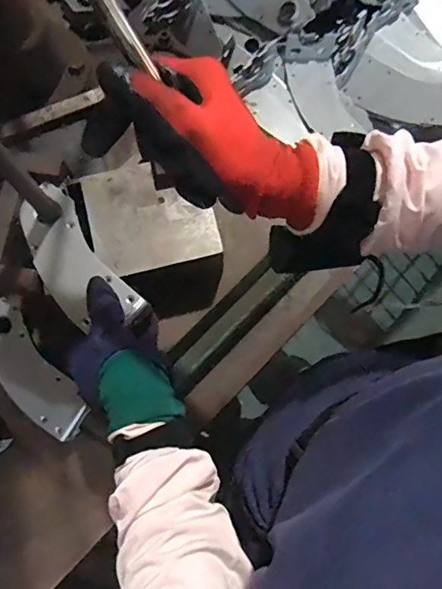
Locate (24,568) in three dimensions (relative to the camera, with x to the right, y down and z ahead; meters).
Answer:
(-0.222, 0.311, 0.545)

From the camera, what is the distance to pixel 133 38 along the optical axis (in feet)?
0.83

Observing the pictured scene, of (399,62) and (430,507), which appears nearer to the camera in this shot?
(430,507)

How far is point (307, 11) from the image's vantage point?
23.15 inches

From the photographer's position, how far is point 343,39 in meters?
0.61

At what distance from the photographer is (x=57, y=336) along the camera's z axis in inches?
22.36

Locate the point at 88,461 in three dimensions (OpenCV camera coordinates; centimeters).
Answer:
(-15.8, 19.9, 56.8)

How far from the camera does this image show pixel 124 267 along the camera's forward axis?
1.550 feet

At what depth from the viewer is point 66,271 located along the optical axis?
467 mm

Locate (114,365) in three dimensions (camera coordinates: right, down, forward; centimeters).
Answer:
(-9.2, 6.1, 40.7)

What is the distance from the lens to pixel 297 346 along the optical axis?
136.1 cm

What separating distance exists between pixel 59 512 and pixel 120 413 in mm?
247

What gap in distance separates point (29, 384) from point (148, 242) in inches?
8.88

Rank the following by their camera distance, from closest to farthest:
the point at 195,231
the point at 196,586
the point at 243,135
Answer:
1. the point at 243,135
2. the point at 196,586
3. the point at 195,231

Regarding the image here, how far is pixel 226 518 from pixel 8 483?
31.5 centimetres

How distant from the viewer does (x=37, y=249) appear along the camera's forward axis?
0.47 meters

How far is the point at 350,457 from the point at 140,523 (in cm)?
17.3

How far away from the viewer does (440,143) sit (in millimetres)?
295

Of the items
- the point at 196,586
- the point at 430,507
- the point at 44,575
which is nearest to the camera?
the point at 430,507

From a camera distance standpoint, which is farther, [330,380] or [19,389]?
[19,389]

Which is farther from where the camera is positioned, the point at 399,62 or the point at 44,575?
the point at 399,62

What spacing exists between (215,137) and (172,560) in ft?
0.94

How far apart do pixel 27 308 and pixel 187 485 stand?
0.32 metres
